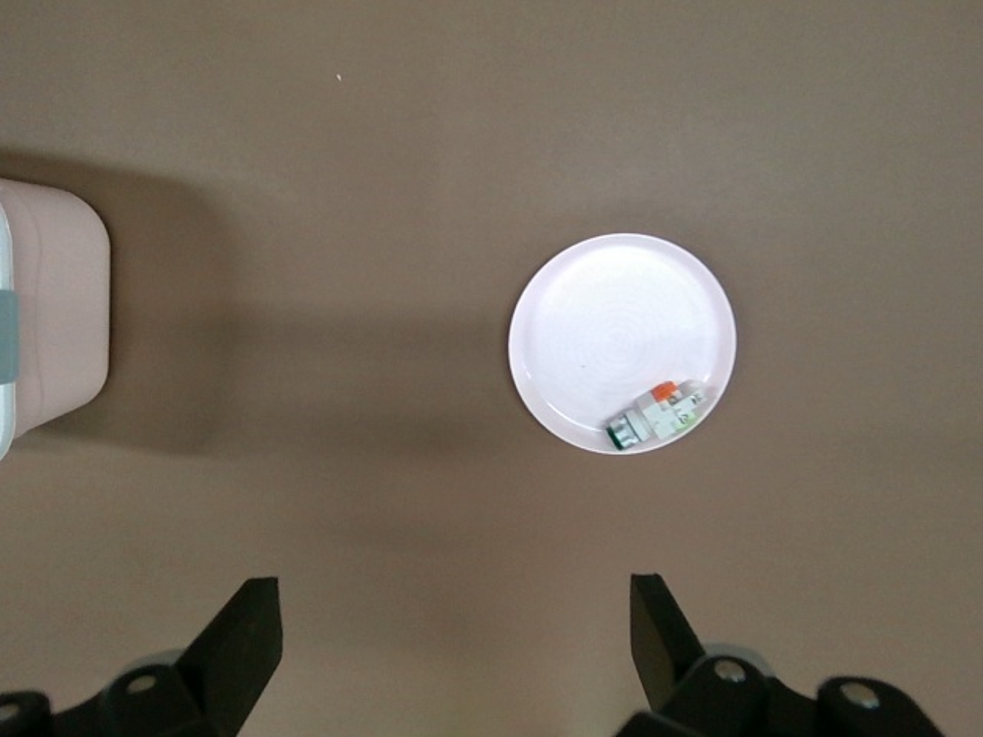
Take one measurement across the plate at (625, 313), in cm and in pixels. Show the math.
Physical size ≈ 18.5 cm
Edge pixels: (509, 343), (734, 343)
Size in the image = 734 - 509 = 225 px
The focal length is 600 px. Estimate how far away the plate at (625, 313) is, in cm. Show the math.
Distance = focal length * physical size / size in the image = 600 * 18.5 / 225 = 49.3 cm
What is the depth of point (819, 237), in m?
0.474
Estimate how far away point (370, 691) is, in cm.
60.1
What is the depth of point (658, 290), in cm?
49.2
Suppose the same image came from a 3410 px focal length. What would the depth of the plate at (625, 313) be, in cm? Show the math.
Distance = focal length * physical size / size in the image = 3410 * 18.5 / 225 = 280.4 cm
